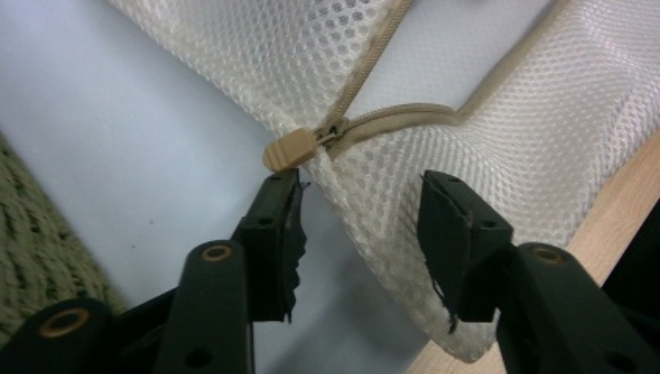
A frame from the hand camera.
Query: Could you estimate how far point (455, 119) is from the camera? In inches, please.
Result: Looks like 5.9 inches.
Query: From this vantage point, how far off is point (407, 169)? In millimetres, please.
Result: Point (407, 169) sits about 112 millimetres away.
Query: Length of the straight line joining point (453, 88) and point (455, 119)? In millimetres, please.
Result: That's roughly 24 millimetres.
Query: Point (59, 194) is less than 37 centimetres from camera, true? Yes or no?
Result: Yes.
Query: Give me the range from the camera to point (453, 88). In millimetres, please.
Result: Somewhere near 165 millimetres.
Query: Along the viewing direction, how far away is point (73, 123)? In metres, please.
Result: About 0.164 metres from the camera.
